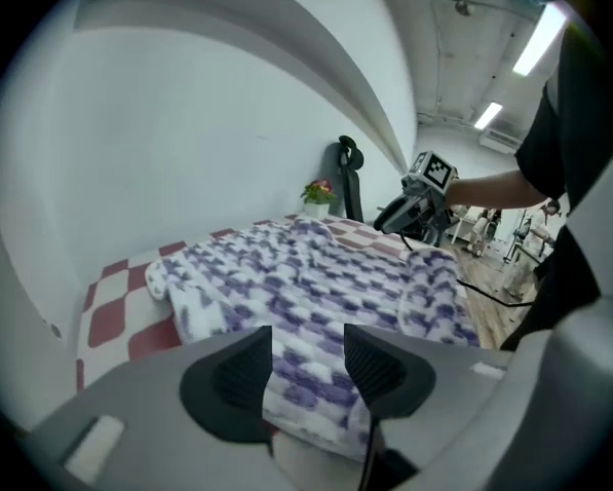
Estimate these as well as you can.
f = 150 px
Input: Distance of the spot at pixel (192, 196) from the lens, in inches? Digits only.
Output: 13.6
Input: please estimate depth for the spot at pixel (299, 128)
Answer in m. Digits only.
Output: 0.551
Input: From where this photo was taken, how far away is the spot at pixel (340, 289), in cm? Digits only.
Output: 21.3
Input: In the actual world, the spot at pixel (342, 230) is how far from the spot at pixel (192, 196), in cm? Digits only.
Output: 45.3
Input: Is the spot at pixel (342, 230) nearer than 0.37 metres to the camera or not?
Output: no
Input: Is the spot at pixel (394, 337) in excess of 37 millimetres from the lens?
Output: yes
